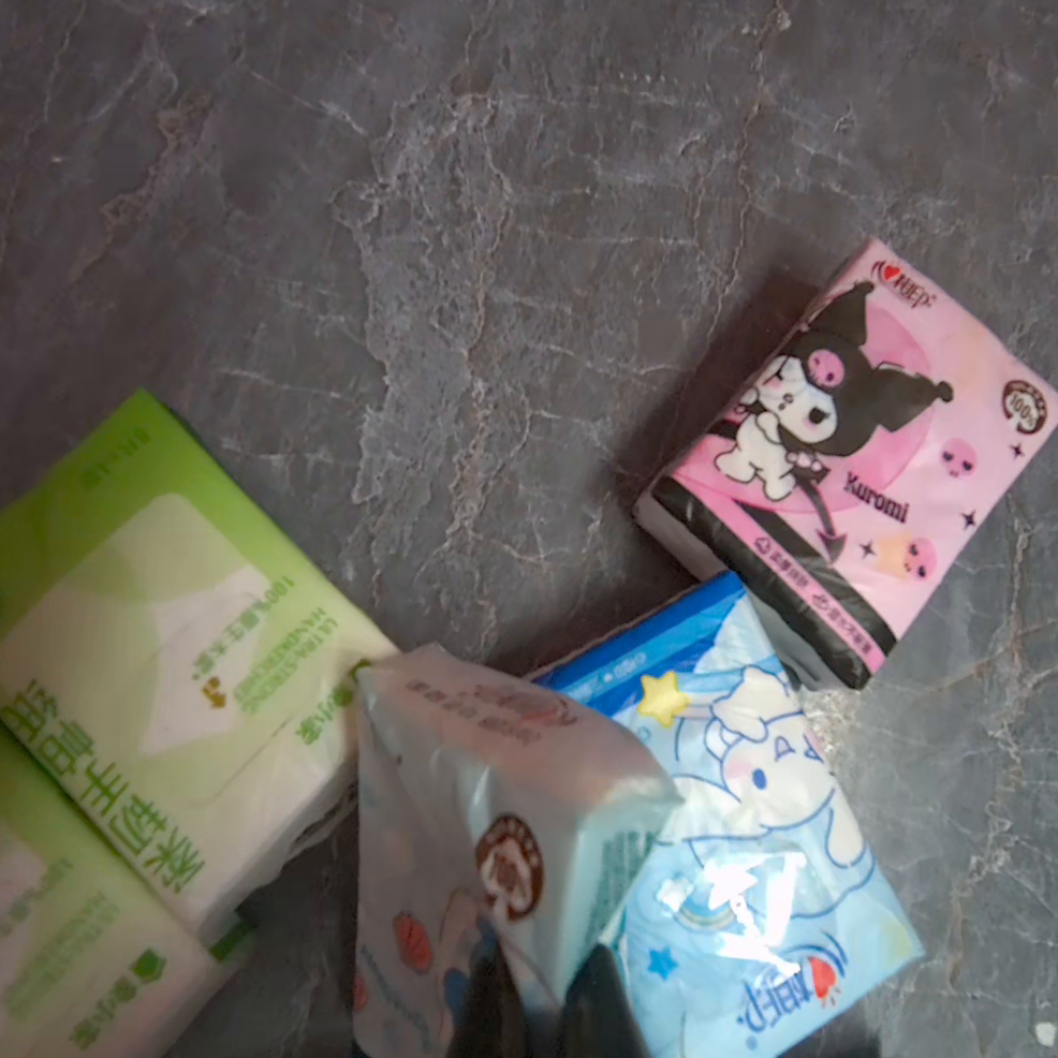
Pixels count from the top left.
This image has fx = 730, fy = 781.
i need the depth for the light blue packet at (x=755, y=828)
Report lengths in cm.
around 12.6 cm
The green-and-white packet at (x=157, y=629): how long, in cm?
around 7.2 cm
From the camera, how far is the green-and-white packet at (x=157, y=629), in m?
around 0.120 m
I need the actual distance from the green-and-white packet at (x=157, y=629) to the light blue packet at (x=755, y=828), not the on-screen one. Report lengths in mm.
around 106 mm
